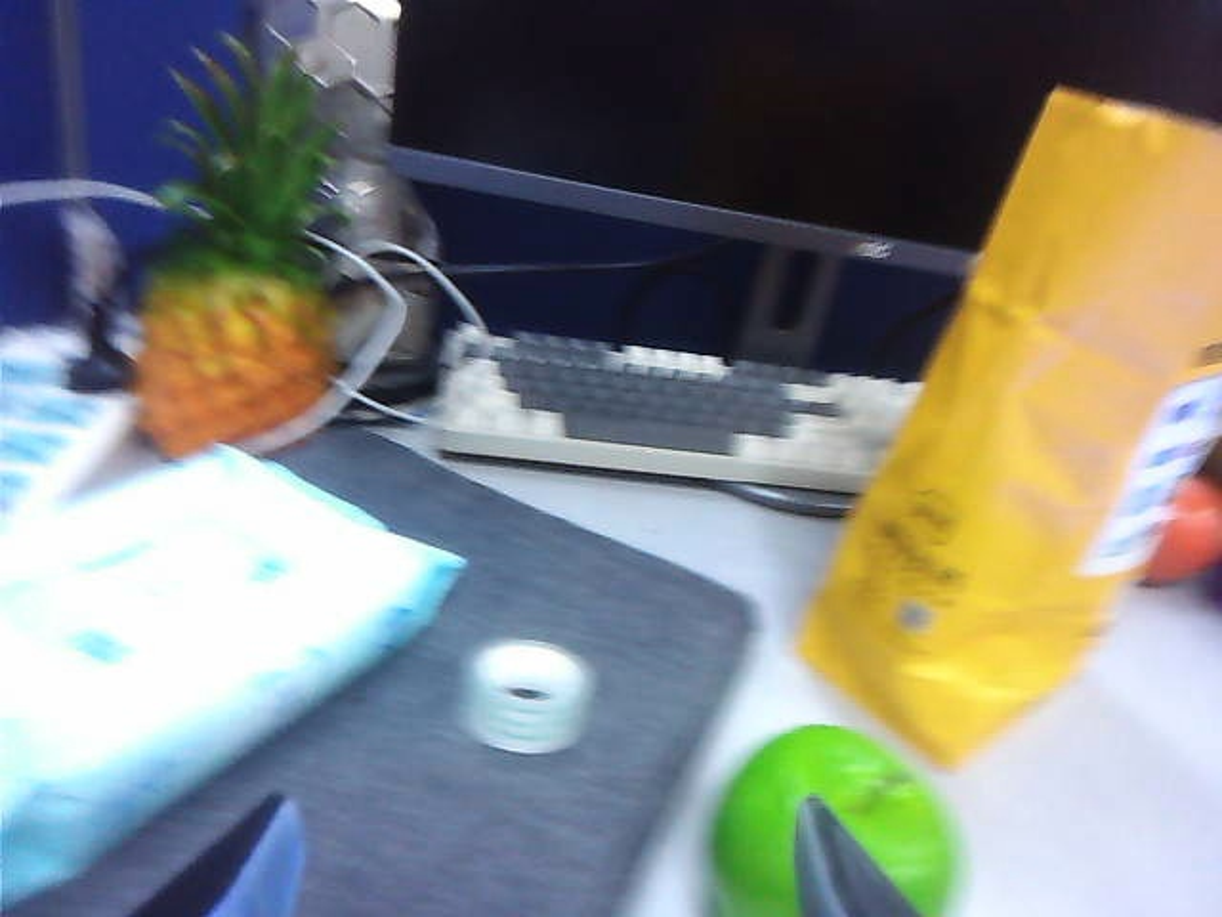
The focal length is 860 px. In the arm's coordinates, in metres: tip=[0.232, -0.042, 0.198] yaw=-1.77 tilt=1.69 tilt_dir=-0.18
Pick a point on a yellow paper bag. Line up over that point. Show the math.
Yellow paper bag: at (1066, 405)
Going straight down, the gripper lands: below the picture
Gap right in the picture ≈ 0.173 m
Gap up in the picture ≈ 0.234 m
Picture right, in the arm's axes = (cos(yaw), sin(yaw)) = (cos(-1.77), sin(-1.77)) = (-0.198, -0.980)
Picture up, in the arm's axes = (-sin(yaw), cos(yaw)) = (0.980, -0.198)
Move = gap right × picture right + gap up × picture up = 0.173 × (-0.198, -0.980) + 0.234 × (0.980, -0.198) = (0.195, -0.216) m
Goal = tip + move = (0.232, -0.042) + (0.195, -0.216) = (0.427, -0.258) m
Distance to move = √(0.195² + (-0.216)²) = 0.291 m
Lined up already (within 0.02 m)? 0.291 ≥ 0.02, so no
